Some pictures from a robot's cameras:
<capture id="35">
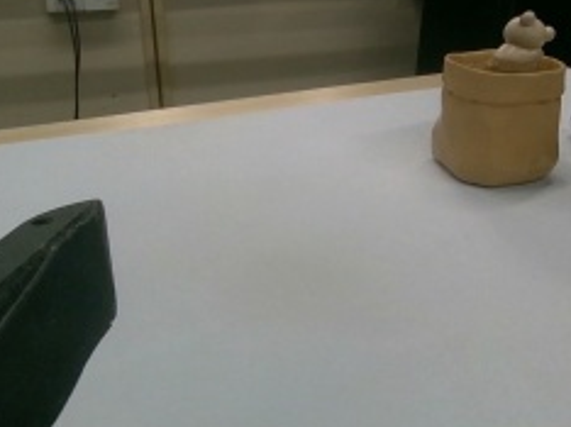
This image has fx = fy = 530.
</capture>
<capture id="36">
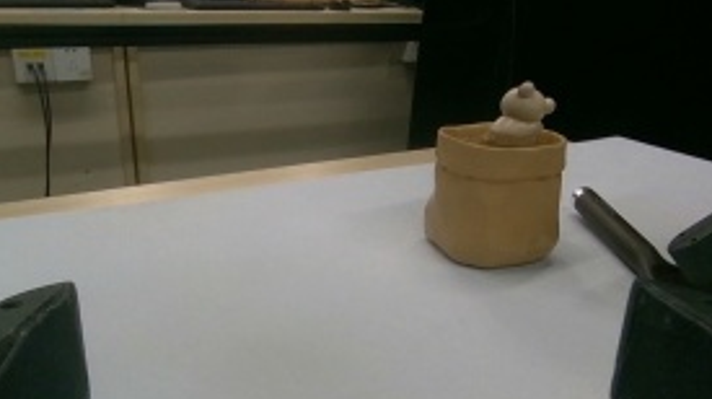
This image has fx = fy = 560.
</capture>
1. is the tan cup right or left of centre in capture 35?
Right.
